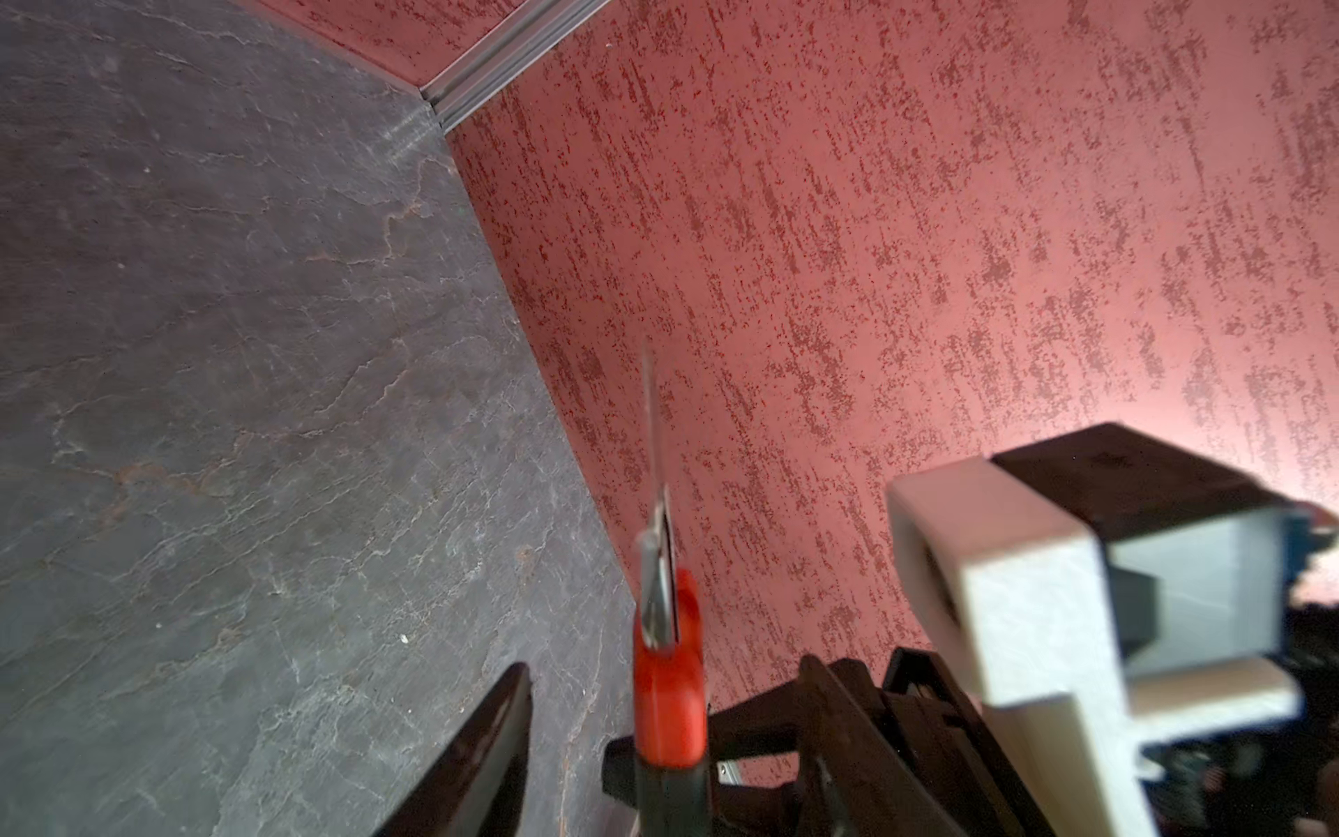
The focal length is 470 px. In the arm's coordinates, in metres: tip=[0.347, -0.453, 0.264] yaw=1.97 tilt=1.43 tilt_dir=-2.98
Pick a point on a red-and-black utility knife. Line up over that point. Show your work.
Red-and-black utility knife: at (667, 696)
Going straight down, the gripper lands at: (660, 688)
Gap right in the image ≈ -0.014 m
Gap up in the image ≈ -0.007 m
Image right, in the arm's axes = (cos(yaw), sin(yaw)) = (cos(1.97), sin(1.97)) = (-0.389, 0.921)
Image up, in the arm's axes = (-sin(yaw), cos(yaw)) = (-0.921, -0.389)
Move = gap right × image right + gap up × image up = -0.014 × (-0.389, 0.921) + (-0.007) × (-0.921, -0.389) = (0.012, -0.010) m
Target = tip + move = (0.347, -0.453) + (0.012, -0.010) = (0.359, -0.463) m
Length of the move = √(0.012² + (-0.010)²) = 0.016 m
Lined up before moving (within 0.02 m)? 0.016 < 0.02, so yes
